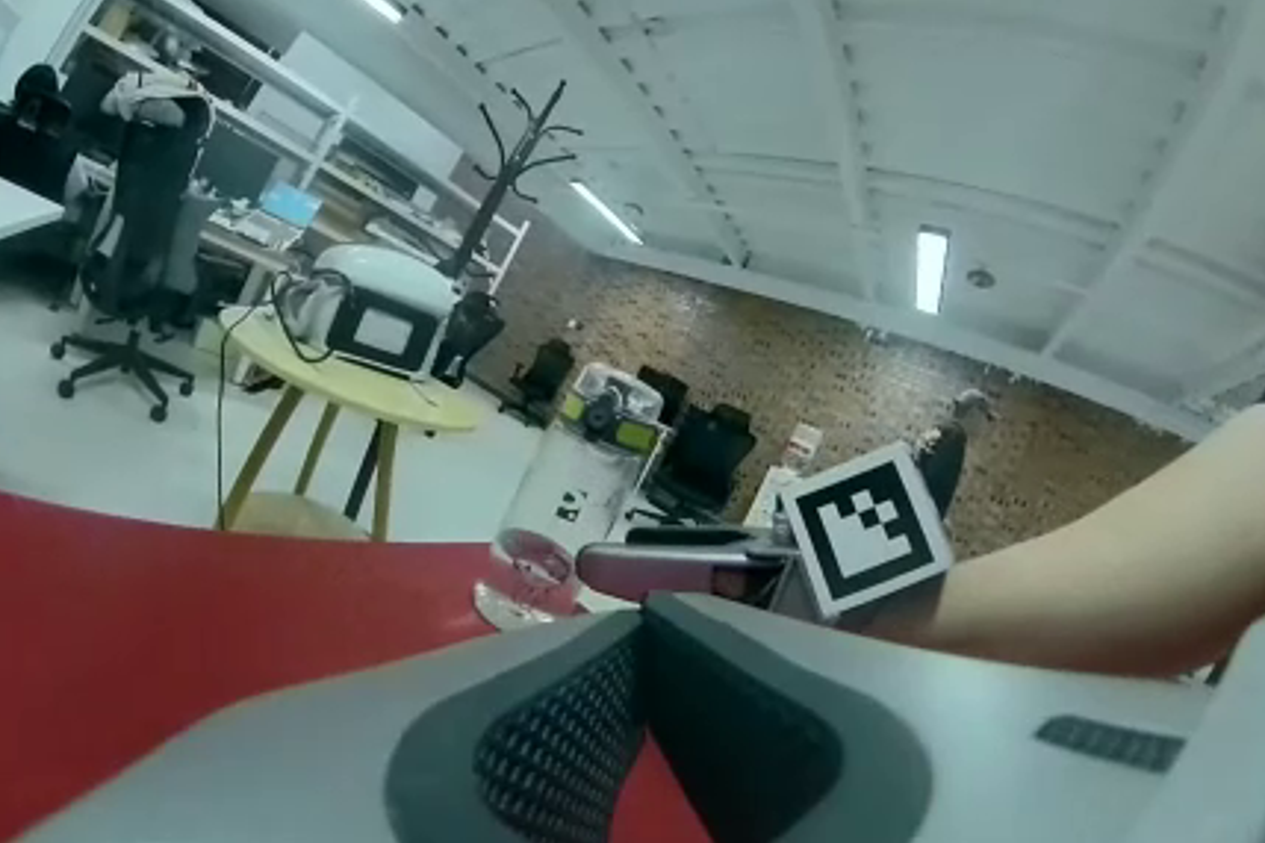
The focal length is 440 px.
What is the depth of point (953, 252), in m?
2.945
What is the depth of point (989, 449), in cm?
328.0
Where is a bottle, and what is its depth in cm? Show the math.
Pixel: (594, 449)
Edges: (524, 481), (611, 524)
Span in pixels = √((611 - 524)² + (524 - 481)²) = 97 px
Real span ≈ 6.3 cm
Depth = focal length · real span / span in pixels = 440 · 6.3 / 97 = 28.6 cm
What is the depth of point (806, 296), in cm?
436.5
